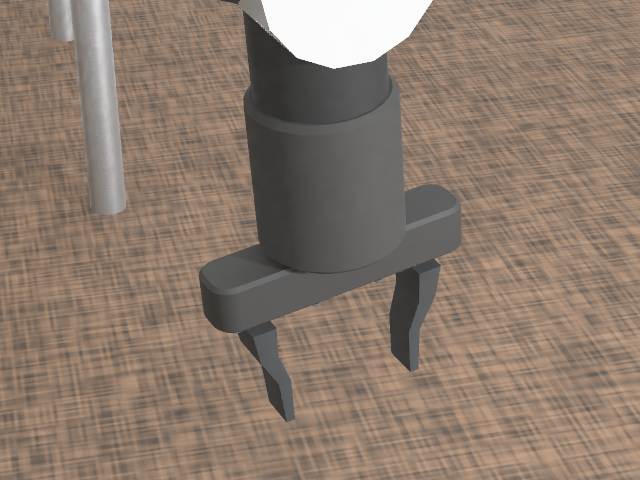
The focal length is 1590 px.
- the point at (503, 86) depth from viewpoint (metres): 1.4
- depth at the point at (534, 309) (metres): 1.1
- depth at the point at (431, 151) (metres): 1.3
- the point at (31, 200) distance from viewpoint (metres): 1.3
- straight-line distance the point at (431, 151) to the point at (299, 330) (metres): 0.3
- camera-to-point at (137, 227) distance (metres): 1.2
